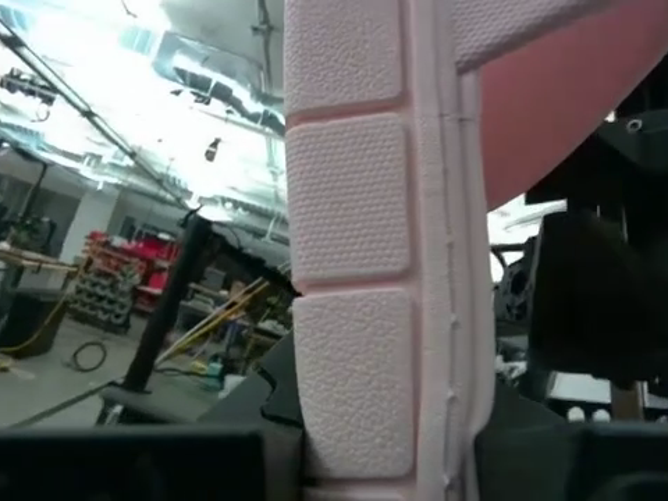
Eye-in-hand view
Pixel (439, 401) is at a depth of 0.065 meters.
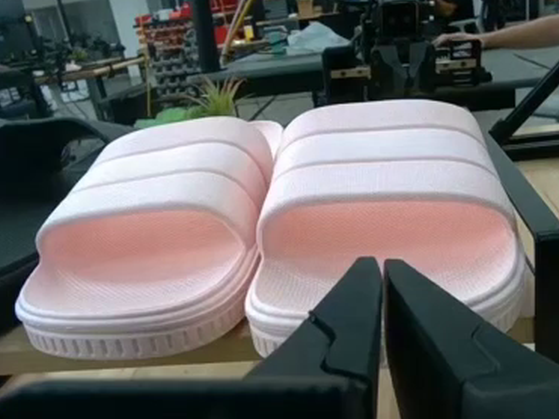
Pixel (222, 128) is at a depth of 0.254 meters.
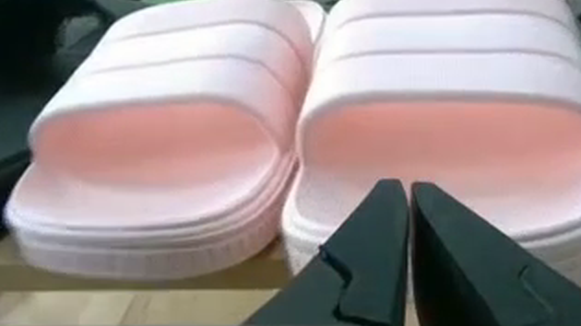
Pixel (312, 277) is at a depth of 0.070 meters.
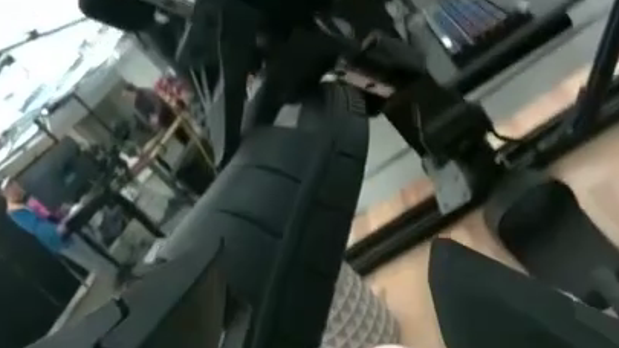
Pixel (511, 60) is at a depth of 0.974 meters.
